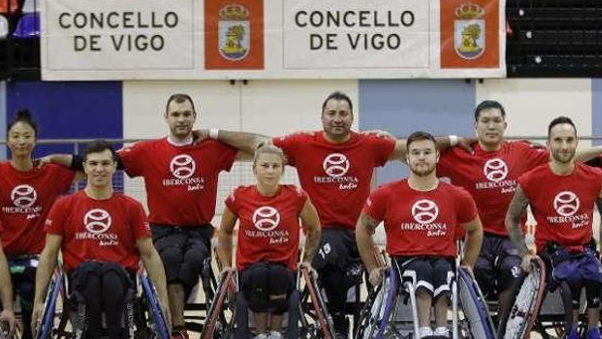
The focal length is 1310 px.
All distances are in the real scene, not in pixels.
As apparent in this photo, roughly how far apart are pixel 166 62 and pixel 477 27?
3727 millimetres

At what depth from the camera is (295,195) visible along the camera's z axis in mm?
7374

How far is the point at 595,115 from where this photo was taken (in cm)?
1597

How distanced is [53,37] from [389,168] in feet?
14.3

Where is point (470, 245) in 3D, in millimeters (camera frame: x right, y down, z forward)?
(953, 426, 7405)

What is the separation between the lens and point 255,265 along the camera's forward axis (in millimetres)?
7081

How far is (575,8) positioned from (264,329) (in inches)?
410

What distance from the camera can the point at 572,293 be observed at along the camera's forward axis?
720 cm

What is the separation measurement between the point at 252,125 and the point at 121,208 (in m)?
8.74

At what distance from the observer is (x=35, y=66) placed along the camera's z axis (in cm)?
1613

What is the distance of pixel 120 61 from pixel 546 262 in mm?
9172

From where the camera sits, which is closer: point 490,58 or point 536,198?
point 536,198

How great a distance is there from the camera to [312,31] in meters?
15.6

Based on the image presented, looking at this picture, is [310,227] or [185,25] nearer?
[310,227]

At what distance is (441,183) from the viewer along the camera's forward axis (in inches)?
293

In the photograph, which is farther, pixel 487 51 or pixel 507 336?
pixel 487 51

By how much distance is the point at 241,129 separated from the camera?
15777 millimetres

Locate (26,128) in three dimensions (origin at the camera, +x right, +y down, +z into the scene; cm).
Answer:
(-161, -24, 768)

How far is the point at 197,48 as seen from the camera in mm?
15670

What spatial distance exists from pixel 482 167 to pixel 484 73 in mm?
7765

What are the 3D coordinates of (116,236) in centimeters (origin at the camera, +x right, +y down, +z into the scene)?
(-100, 36, 713)
